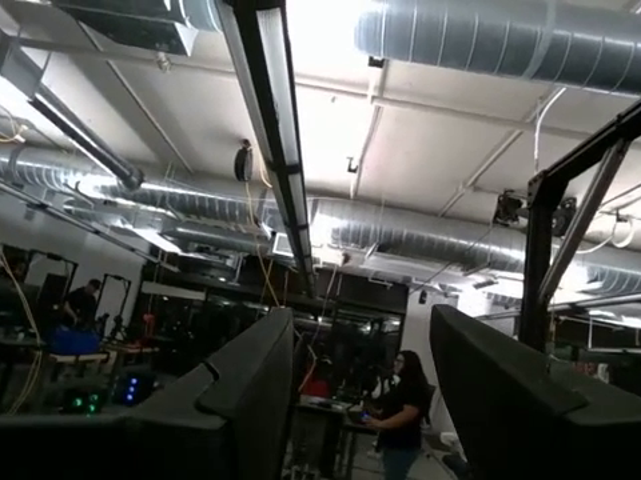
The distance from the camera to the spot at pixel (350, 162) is 398.0 centimetres.
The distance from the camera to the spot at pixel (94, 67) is 332.9 centimetres.
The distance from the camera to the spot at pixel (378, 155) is 375.0 centimetres.
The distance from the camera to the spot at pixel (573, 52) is 165.2 centimetres.
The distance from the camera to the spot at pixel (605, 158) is 62.9 centimetres.
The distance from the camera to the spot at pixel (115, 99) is 373.6 centimetres.
